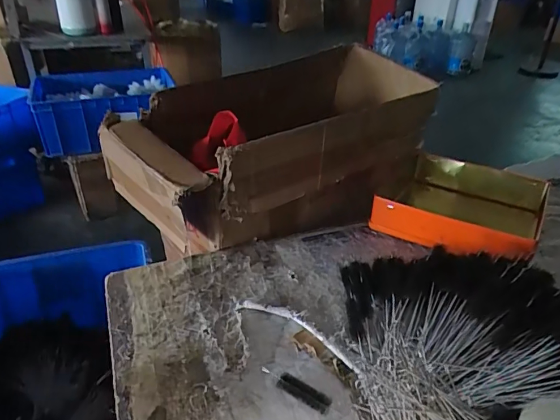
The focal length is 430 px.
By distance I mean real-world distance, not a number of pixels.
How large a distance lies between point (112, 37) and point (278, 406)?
1942mm

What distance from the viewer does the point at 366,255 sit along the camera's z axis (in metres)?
0.67

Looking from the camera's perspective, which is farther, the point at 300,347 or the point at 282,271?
the point at 282,271

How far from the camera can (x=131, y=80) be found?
2.00 meters

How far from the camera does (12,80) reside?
2113 millimetres

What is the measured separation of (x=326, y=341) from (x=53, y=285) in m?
0.80

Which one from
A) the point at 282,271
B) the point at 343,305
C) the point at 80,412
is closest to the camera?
the point at 343,305

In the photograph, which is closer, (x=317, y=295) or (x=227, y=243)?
(x=317, y=295)

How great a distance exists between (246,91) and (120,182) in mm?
266

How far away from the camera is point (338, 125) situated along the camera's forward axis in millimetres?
654

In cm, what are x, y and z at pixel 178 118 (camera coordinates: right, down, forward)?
(-18.9, -17.1, 79.4)

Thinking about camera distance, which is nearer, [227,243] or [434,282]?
[434,282]

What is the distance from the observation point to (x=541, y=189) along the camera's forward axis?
80.4 centimetres

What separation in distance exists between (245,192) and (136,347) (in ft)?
0.82

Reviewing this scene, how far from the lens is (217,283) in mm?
614

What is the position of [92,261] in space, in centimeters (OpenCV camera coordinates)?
(-45.0, 12.4, 102.3)

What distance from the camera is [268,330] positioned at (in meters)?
0.54

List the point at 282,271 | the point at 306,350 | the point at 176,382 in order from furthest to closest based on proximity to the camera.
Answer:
the point at 282,271 > the point at 306,350 > the point at 176,382

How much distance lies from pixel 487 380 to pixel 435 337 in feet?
0.23

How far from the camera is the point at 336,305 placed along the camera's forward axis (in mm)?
579

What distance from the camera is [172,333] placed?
0.53 m

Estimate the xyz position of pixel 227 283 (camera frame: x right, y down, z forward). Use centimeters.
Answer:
(-7.6, 10.6, 61.3)
